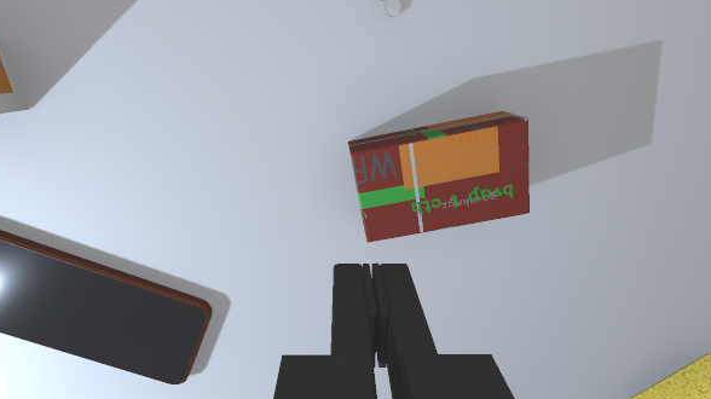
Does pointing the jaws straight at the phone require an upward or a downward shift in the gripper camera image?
down
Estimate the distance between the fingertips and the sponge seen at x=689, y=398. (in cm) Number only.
26.9
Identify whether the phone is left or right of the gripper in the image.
left
